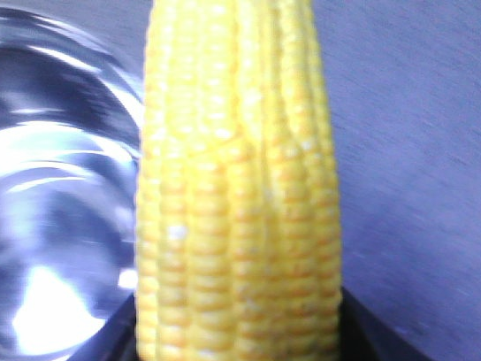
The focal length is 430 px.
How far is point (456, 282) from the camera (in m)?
0.32
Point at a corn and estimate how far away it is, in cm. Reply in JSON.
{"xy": [239, 230], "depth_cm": 7.9}
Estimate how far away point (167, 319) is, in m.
0.08
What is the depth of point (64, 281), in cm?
29.3
